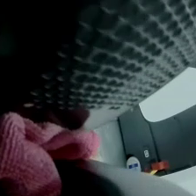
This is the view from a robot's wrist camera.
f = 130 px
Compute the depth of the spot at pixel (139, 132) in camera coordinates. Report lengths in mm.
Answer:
1060 mm from the camera.
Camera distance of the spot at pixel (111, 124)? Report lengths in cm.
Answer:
Close to 119.7 cm.
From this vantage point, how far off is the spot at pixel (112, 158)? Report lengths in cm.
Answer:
The camera is 103.0 cm from the spot at pixel (112, 158).
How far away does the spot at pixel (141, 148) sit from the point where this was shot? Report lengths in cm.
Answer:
Maybe 100.7 cm.
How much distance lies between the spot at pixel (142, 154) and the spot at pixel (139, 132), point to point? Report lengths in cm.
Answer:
Close to 15.7 cm.
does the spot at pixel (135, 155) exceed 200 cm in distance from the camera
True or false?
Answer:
False.
